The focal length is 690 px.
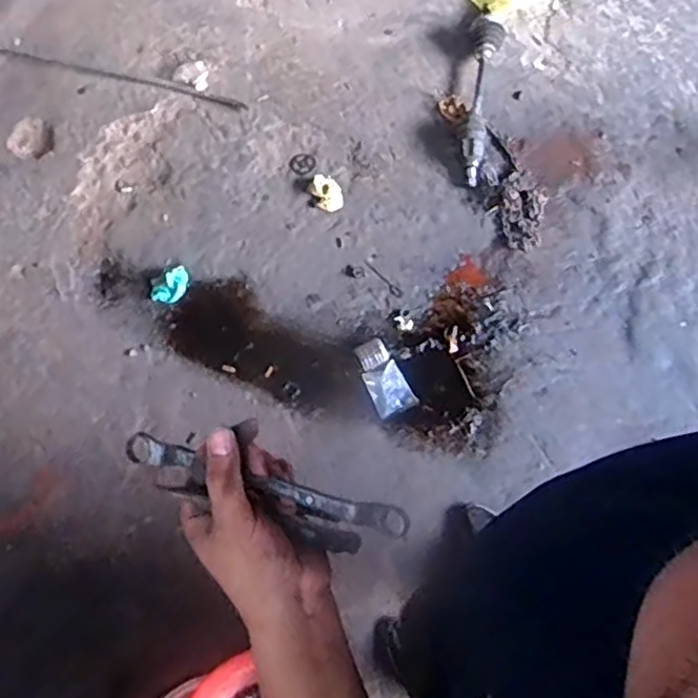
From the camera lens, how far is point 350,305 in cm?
176.3

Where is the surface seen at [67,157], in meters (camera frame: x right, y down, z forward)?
(-0.778, -0.531, 1.917)

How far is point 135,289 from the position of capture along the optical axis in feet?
5.876

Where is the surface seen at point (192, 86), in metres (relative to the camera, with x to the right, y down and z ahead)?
(-0.438, -0.736, 1.943)

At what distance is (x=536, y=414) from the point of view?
1.657 meters

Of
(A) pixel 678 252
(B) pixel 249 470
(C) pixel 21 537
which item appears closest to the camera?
(B) pixel 249 470

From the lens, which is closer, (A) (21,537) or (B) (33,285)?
(A) (21,537)

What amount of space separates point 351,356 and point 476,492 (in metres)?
0.442

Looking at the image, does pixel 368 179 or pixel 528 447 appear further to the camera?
pixel 368 179

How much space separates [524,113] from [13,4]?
1534 millimetres

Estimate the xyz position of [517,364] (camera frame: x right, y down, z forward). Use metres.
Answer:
(0.415, 0.038, 1.705)

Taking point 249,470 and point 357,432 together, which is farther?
point 357,432

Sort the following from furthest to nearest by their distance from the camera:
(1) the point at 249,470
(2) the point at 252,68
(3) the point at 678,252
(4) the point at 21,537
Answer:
(2) the point at 252,68 > (3) the point at 678,252 > (4) the point at 21,537 > (1) the point at 249,470

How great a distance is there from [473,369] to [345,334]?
1.081ft

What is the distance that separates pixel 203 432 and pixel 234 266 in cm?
44.5

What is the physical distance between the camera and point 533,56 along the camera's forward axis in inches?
77.38

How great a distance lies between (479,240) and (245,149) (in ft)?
2.275

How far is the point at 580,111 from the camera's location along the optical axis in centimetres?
192.4

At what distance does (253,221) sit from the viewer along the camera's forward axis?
1.870m

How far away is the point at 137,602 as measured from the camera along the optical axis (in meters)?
1.587

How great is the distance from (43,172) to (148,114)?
33.2 centimetres

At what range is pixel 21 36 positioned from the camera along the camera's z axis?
2025mm

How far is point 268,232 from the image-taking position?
1.858 metres
